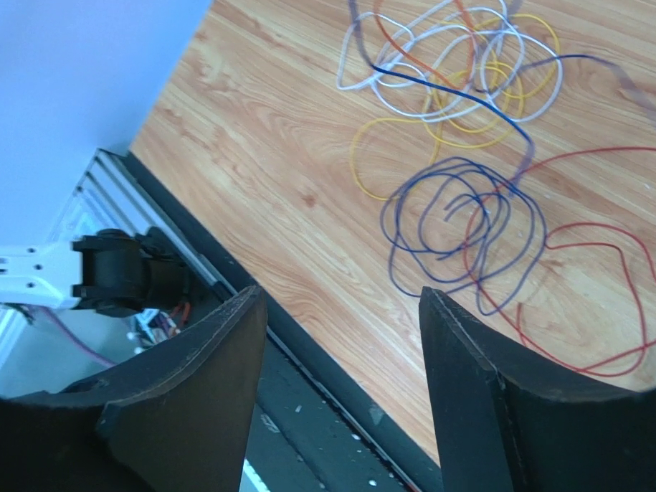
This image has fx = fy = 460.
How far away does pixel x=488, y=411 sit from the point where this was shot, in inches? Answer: 3.0
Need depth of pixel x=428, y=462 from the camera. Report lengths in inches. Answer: 16.9
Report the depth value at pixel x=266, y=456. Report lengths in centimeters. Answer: 50.3
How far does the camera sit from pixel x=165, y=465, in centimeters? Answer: 6.9
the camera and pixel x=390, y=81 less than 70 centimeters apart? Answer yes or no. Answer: Yes.
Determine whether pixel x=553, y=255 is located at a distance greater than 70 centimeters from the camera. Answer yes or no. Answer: No.
